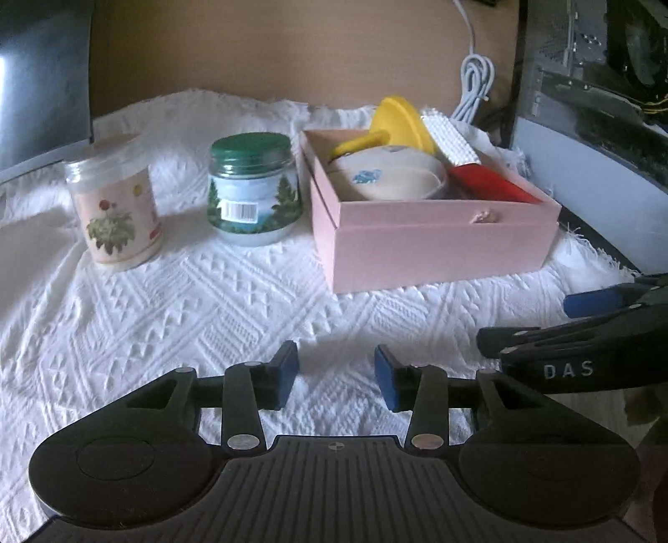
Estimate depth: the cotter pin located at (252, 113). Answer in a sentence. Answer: I don't see any cotter pin in this image.
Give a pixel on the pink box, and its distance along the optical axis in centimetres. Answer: (439, 238), 20.6 centimetres
